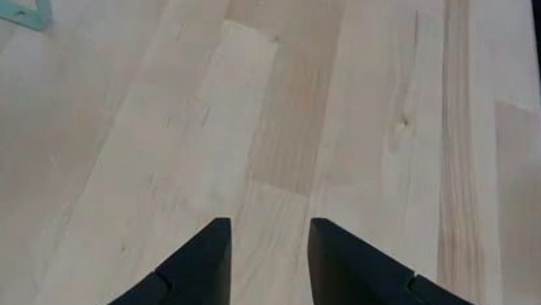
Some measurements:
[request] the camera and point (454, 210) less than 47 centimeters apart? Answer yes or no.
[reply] yes
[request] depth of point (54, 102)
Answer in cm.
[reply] 28.8 centimeters
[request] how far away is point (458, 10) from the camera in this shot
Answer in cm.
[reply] 43.9 centimeters
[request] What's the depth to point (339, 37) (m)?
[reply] 0.383 meters
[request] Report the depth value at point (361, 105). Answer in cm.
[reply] 35.5 centimeters
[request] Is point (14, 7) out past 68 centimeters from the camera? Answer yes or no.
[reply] no
